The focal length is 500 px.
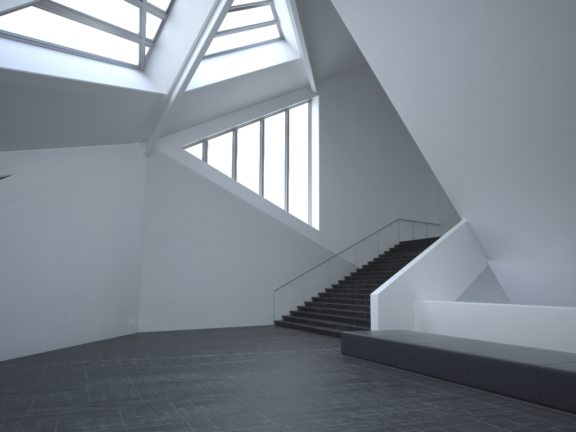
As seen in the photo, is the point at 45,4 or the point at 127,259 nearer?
the point at 45,4

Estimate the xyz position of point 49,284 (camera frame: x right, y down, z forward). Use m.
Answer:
(-5.28, 1.53, 11.05)

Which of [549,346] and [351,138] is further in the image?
[351,138]

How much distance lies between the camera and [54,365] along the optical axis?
9.09 meters

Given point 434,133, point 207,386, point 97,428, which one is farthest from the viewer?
point 434,133

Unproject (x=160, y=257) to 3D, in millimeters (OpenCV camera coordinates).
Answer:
(-4108, 1351, 16085)

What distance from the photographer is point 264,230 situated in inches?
742

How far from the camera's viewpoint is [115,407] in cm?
602

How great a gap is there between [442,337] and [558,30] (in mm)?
5702

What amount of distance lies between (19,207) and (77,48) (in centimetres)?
391

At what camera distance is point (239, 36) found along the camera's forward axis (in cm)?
1672

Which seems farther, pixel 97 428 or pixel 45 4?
pixel 45 4

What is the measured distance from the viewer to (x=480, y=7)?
9407 millimetres

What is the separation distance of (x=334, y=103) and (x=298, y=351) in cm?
1354

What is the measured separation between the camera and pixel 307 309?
61.1ft

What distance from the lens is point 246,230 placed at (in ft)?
60.1

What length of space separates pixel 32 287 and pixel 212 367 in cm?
443

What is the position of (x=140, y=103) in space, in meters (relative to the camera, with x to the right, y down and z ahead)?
(-4.00, -3.05, 13.57)

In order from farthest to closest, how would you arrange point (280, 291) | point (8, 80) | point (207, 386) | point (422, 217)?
point (422, 217), point (280, 291), point (8, 80), point (207, 386)

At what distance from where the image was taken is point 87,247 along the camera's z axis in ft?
41.3

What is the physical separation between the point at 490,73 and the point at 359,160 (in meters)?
12.1

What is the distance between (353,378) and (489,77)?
7.03 meters

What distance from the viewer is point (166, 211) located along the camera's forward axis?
16.4 metres
